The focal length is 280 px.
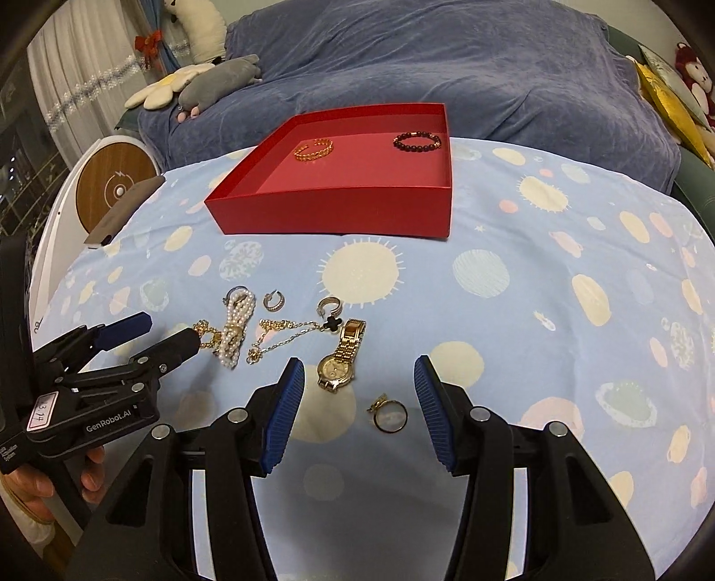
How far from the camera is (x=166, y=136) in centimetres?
88.2

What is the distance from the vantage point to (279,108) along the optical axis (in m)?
0.739

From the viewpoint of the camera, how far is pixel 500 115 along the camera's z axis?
576 mm

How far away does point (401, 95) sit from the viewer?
631 mm

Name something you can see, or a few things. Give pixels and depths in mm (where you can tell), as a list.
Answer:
- pearl strand [236,324]
- gold watch [341,358]: 170 mm
- dark bead bracelet [416,141]
- black clover [304,333]: 191 mm
- gold ring [390,415]
- red tray [334,214]: 226 mm

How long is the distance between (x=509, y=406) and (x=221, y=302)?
235mm

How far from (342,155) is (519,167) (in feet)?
0.773

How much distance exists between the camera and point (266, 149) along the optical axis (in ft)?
1.073

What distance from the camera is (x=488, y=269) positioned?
199mm

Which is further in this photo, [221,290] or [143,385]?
[221,290]

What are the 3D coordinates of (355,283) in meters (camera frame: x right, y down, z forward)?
(-0.001, -0.005, 0.211)

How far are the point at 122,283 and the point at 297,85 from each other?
0.887 m

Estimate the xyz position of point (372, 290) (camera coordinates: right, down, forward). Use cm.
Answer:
(1.1, 0.0, 20.5)

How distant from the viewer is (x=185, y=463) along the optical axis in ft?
0.197

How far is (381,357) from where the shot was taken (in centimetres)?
17.2

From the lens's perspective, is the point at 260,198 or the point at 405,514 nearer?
the point at 405,514

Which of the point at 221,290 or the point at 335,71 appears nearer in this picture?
the point at 221,290

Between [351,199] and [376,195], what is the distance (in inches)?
0.82
